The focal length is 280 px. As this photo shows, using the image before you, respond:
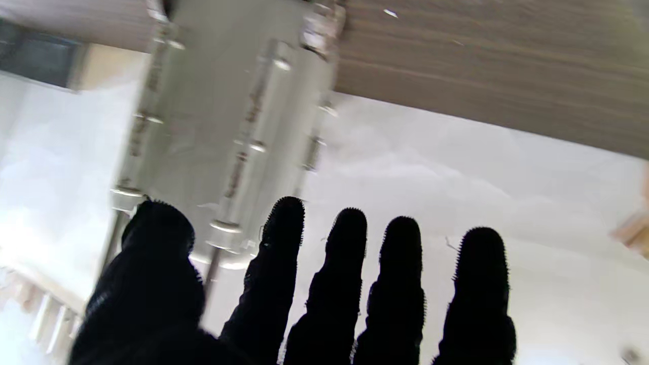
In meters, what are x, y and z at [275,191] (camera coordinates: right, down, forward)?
(-0.035, -0.004, 0.245)

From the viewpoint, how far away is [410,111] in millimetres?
430

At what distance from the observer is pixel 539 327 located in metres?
0.34

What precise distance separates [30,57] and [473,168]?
3.068ft

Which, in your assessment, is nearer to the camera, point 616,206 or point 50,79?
point 616,206

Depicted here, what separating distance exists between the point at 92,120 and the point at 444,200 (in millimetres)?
702

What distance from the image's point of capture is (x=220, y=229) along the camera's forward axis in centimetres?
21.7

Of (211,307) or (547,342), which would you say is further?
(211,307)

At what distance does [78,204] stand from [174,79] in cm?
50.7

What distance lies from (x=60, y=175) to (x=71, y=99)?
0.16 m

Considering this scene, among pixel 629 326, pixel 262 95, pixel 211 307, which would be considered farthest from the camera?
pixel 211 307

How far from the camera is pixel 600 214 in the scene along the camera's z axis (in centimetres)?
33.5

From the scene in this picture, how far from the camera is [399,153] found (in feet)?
1.41

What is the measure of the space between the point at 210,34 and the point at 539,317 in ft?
1.58

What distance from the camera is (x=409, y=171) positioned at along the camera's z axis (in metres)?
0.42

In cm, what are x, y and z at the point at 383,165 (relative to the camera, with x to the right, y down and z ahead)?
(10.7, -4.9, 43.2)

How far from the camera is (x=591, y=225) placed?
335 millimetres

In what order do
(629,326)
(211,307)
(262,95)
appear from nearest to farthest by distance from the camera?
(262,95) < (629,326) < (211,307)

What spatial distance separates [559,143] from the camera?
0.36m

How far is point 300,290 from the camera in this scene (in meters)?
0.43

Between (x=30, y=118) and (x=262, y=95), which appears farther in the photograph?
(x=30, y=118)

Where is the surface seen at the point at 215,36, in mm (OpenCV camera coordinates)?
(-87, -140, 240)

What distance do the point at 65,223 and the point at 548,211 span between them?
33.68 inches
